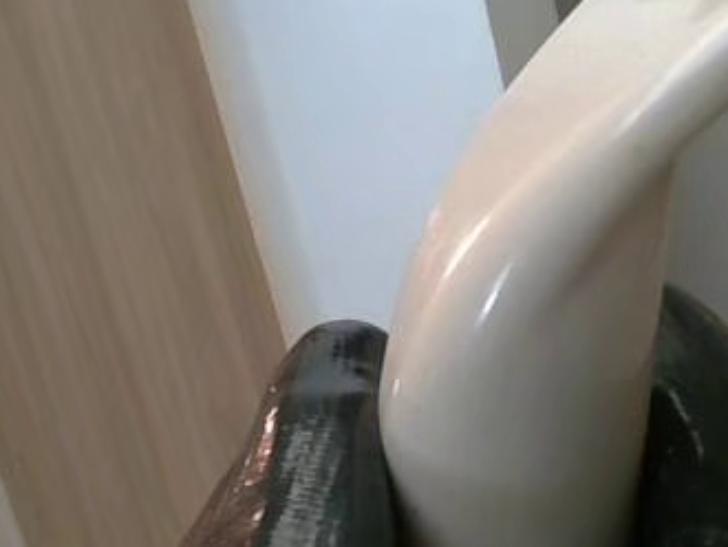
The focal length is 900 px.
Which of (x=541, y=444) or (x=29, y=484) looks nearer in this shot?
(x=541, y=444)

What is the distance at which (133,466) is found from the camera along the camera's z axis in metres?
1.05

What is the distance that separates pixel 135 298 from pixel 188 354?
10.1 cm

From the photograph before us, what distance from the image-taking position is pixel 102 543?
1007mm

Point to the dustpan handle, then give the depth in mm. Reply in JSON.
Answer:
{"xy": [572, 279], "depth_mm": 59}

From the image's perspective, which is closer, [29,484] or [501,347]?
[501,347]

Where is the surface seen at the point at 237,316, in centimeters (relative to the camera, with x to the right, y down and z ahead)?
(-16.9, 5.7, 118.2)

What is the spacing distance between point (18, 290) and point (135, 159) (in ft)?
0.74

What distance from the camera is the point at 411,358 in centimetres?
6.3

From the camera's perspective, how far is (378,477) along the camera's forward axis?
6.2cm

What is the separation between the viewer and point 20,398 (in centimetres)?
95.5

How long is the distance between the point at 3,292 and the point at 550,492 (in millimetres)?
983

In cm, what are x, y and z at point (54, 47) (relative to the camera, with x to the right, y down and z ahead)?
(-35.9, -26.1, 104.3)

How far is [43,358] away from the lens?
97.7cm

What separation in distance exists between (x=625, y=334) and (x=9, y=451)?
983mm

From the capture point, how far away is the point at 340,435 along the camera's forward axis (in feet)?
0.21

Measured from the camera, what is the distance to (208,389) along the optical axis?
1.13 m
